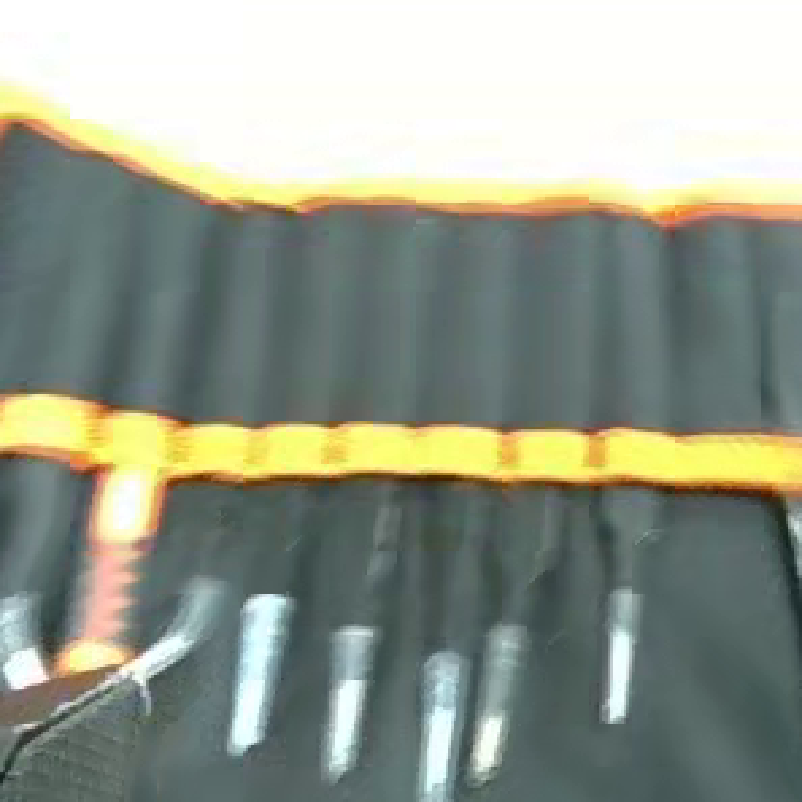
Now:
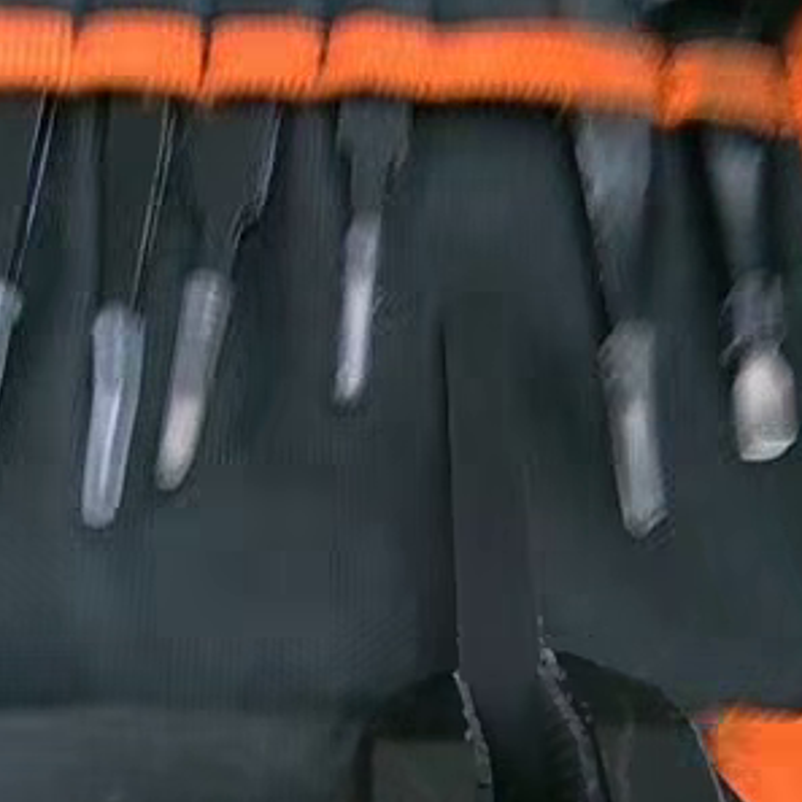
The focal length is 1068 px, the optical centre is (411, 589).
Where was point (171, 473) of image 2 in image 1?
[481, 773]
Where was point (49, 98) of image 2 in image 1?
[392, 487]
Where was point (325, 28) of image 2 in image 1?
[590, 439]
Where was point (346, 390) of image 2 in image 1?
[612, 716]
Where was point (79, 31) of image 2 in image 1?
[414, 439]
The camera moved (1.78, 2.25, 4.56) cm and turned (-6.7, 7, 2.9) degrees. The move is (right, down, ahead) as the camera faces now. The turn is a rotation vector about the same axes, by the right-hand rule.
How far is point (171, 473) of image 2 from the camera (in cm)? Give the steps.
Match in image 1: (481, 773)
Lens distortion: small
Without the rotation = (481, 773) rotated by (6.7, -7, -2.9) degrees = (356, 646)
Parallax in x = 356 − 171 = 185 px
Pixels from centre = 356 − 411 = -55 px
Depth = (focal length × move right − pixels from centre × move ahead) ÷ parallax = (1068 × 1.78 − (-55) × 4.56) ÷ 185 = (1901.04 − (-250.8)) ÷ 185 = 2151.84 ÷ 185 = 11.6 cm
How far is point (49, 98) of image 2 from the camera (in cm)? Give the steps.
Match in image 1: (392, 487)
Lens distortion: small
Without the rotation = (392, 487) rotated by (6.7, -7, -2.9) degrees = (250, 362)
Parallax in y = 362 − 98 = 264 px
Pixels from centre = 362 − 589 = -227 px
Depth = (focal length × move down − pixels from centre × move ahead) ÷ parallax = (1068 × 2.25 − (-227) × 4.56) ÷ 264 = (2403 − (-1035.12)) ÷ 264 = 3438.12 ÷ 264 = 13.0 cm
